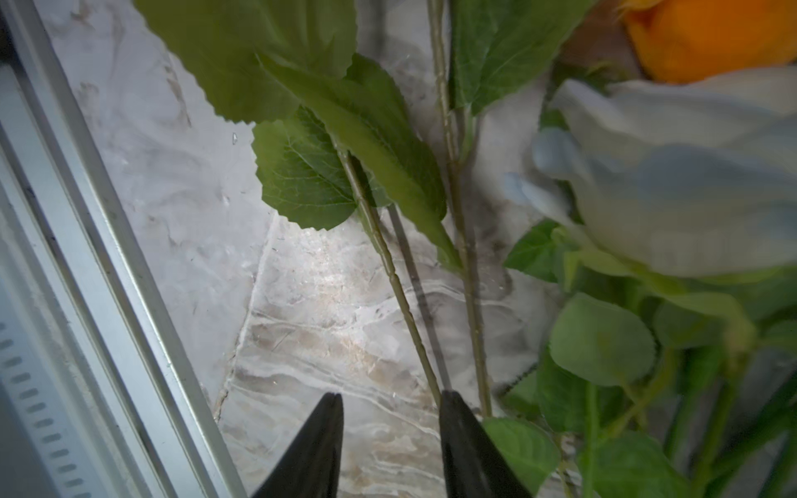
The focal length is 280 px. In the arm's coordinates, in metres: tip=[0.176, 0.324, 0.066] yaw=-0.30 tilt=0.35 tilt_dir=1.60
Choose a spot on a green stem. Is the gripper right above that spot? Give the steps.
Green stem: pixel (401, 301)
Going straight down, the gripper lands at: (406, 333)
Offset right in the picture ≈ -0.002 m
Offset up in the picture ≈ 0.017 m
Picture right, in the arm's axes = (cos(yaw), sin(yaw)) = (cos(-0.30), sin(-0.30)) = (0.955, -0.296)
Picture up, in the arm's axes = (-sin(yaw), cos(yaw)) = (0.296, 0.955)
Move = offset right × picture right + offset up × picture up = -0.002 × (0.955, -0.296) + 0.017 × (0.296, 0.955) = (0.003, 0.017) m
Target = tip + move = (0.176, 0.324) + (0.003, 0.017) = (0.179, 0.341) m
Length of the move = √(0.003² + 0.017²) = 0.017 m
Lined up (within 0.02 m)? 0.017 < 0.02, so yes
